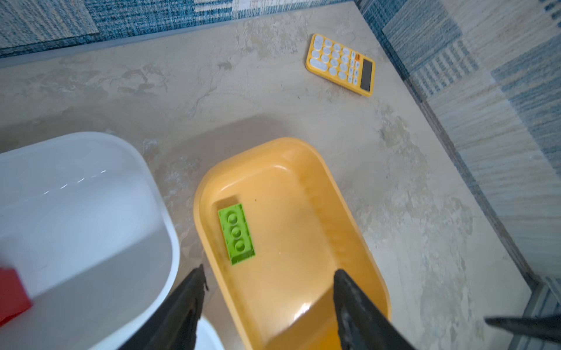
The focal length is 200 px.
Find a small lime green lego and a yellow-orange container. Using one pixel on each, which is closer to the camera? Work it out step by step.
Small lime green lego: at (232, 216), depth: about 24.7 cm
Yellow-orange container: at (306, 237), depth: about 27.9 cm
Comparison: 24.7 < 27.9
Closer: small lime green lego
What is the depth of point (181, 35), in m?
0.30
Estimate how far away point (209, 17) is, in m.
0.34
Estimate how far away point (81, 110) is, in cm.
23.8
